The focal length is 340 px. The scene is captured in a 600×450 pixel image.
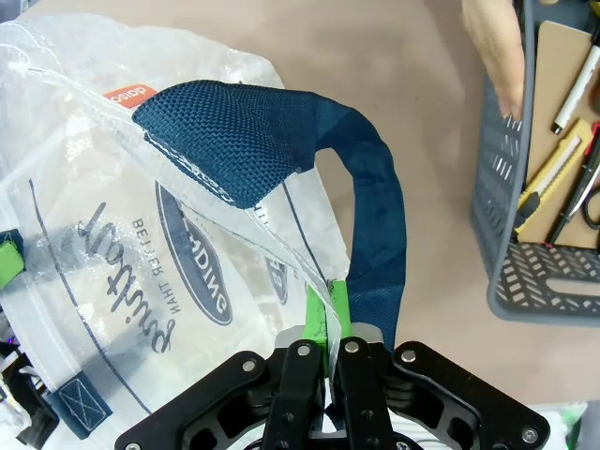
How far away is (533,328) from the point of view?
0.293m

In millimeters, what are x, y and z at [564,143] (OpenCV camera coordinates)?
(246, -83, 234)

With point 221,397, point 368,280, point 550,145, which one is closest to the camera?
point 221,397

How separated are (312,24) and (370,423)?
0.334 metres

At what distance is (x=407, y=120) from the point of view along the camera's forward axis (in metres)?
0.289

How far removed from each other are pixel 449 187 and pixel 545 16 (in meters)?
0.198

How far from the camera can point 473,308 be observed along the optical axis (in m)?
0.314

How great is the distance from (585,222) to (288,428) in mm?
335

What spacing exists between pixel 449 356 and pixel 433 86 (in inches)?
11.07

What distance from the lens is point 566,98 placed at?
0.221m

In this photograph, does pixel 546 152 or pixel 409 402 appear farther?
pixel 546 152

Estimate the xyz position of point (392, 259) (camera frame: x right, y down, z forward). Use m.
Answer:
(0.051, 0.012, 0.174)

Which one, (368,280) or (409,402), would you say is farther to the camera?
(368,280)

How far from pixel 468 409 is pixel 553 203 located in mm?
277

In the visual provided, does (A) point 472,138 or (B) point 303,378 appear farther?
(A) point 472,138

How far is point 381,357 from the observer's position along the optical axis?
0.102 meters

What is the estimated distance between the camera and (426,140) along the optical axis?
0.288 meters

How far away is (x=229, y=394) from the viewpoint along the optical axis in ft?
0.289

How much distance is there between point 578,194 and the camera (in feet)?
0.784

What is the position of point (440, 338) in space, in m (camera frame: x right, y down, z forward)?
(0.157, 0.112, 0.337)

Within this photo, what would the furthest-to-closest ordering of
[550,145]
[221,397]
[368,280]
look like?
[550,145] > [368,280] > [221,397]

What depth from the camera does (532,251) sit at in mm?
259

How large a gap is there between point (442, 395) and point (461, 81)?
27.6cm
